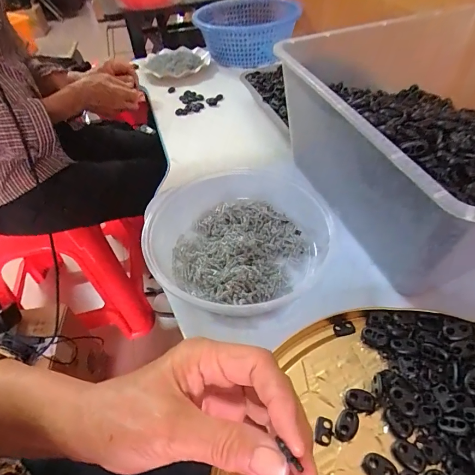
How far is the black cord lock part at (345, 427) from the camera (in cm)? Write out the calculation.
Opposite edges: (346, 409), (346, 442)
Physical span ≈ 2.5 cm
Apparent span = 442 − 409 = 33 px
Focal length ≈ 350 px
Distance from the camera = focal length × physical span ÷ apparent span = 350 × 2.5 ÷ 33 = 26.5 cm
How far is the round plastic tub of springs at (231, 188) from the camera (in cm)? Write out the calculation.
Opposite edges: (141, 242), (330, 242)
Physical span ≈ 20.2 cm
Apparent span = 330 − 141 = 189 px
Distance from the camera = focal length × physical span ÷ apparent span = 350 × 20.2 ÷ 189 = 37.4 cm
